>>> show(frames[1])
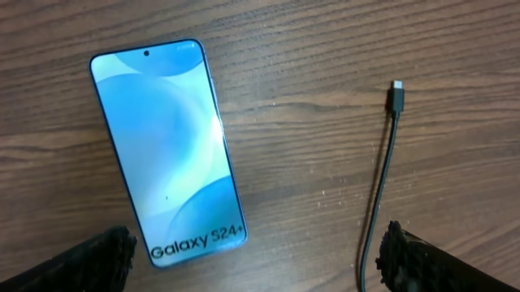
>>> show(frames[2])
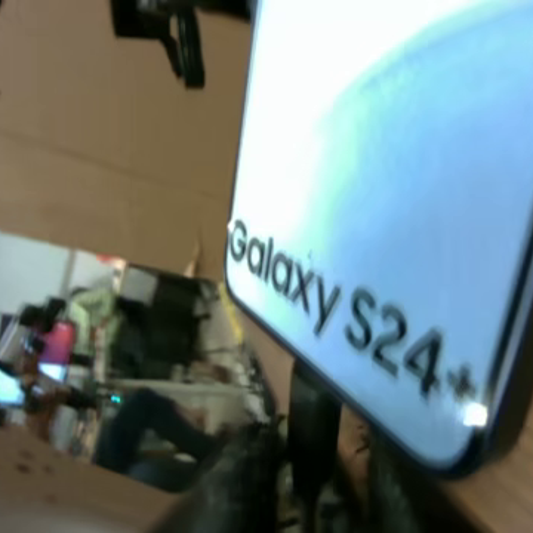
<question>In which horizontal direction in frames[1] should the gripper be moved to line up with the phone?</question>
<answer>Left</answer>
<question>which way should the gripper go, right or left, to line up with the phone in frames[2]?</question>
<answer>Right</answer>
